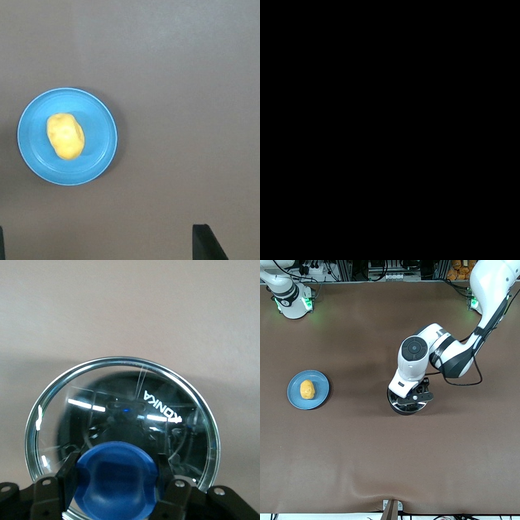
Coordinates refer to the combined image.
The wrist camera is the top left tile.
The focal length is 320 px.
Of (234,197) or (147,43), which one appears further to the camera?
(234,197)

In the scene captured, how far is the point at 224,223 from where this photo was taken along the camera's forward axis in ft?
2.260

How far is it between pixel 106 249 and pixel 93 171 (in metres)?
0.184

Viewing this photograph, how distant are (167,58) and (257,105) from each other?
0.201 m

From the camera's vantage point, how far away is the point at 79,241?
0.696 metres

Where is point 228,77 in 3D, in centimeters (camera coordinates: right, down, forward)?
(19.3, -10.3, 62.6)

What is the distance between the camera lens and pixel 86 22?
603mm

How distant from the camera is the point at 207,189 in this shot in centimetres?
67.3

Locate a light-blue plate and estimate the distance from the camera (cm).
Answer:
[102,154], 64.1 cm

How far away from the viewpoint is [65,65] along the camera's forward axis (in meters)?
0.620

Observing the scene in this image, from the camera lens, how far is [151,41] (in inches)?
24.08

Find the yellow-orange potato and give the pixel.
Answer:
(66, 137)

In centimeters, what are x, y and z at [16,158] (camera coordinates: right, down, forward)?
(-23.6, 5.9, 65.8)

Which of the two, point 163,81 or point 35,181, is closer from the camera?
point 163,81

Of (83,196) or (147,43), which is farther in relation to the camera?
(83,196)

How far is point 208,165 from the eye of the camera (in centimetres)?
66.2

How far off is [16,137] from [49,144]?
7.0 centimetres

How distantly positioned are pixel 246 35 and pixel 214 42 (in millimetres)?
61

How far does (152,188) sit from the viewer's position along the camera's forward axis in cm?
67.3
